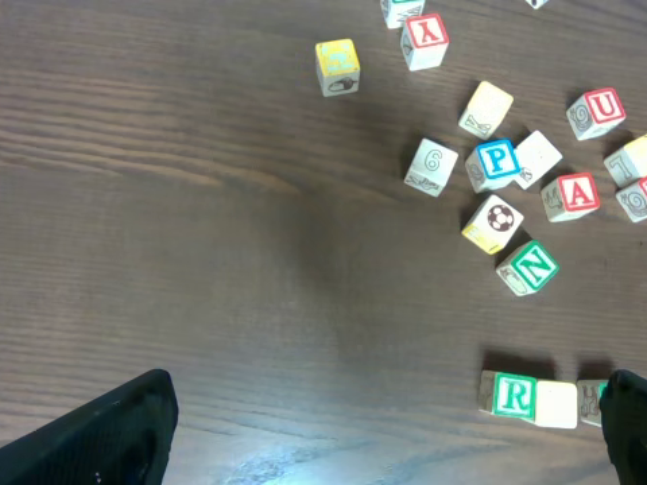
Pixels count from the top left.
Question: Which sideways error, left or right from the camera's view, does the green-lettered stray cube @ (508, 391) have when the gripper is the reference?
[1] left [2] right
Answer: [2] right

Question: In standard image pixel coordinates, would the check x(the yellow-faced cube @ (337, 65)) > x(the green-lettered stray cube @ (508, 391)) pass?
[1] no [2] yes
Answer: [1] no

